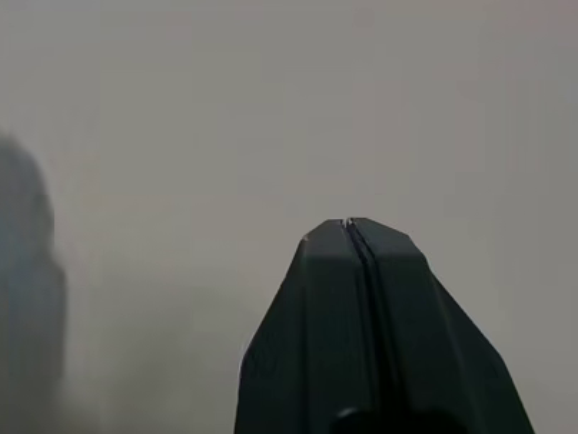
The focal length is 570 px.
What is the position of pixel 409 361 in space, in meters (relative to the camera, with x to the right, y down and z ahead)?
(0.013, 0.016, 0.065)

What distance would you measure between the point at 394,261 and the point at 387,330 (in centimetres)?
1.2

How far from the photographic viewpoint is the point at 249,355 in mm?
70

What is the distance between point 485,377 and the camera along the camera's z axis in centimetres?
6.6

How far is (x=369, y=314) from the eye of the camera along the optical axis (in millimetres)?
72

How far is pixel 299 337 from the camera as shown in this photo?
0.068 metres

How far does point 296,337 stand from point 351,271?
1.3 cm

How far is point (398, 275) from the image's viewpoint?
0.075 meters

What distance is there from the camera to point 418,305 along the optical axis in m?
0.071

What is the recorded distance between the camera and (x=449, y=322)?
70 millimetres

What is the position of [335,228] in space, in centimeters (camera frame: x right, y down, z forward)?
(0.7, 0.2, 9.2)

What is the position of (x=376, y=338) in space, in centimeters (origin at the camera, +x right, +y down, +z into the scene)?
(1.0, 1.4, 6.9)

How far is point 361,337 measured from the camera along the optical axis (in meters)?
0.067

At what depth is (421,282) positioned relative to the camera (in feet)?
0.241
